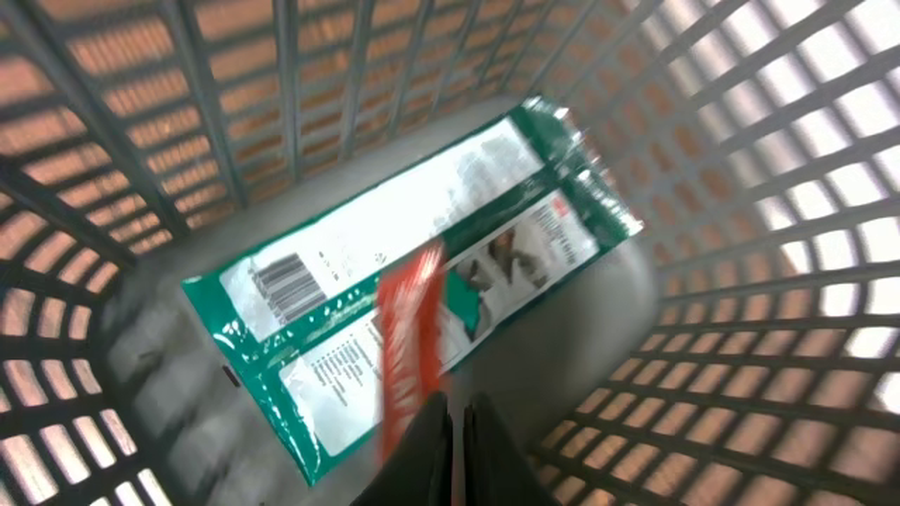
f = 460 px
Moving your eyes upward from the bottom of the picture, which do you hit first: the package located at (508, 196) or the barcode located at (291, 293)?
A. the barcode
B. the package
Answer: A.
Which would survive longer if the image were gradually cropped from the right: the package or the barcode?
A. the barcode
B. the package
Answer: A.
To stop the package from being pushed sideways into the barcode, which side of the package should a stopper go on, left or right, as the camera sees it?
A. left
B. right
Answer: A.
